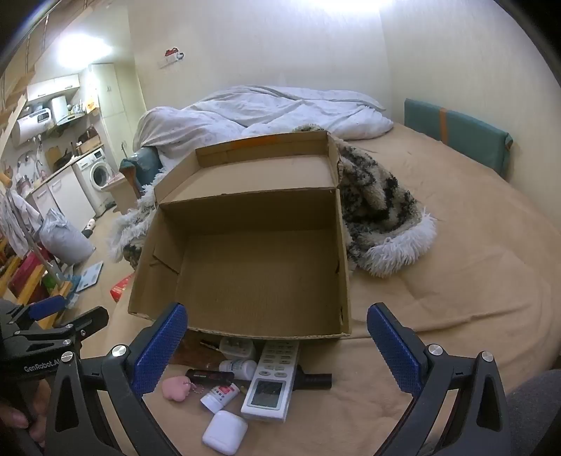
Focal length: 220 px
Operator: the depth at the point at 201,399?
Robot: approximately 0.197 meters
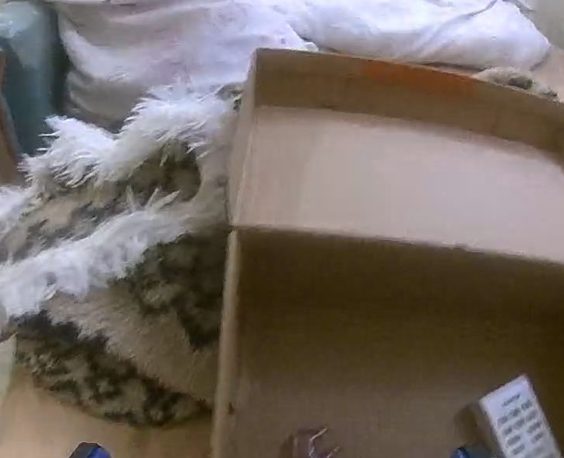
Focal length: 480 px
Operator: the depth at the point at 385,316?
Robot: approximately 0.342 meters
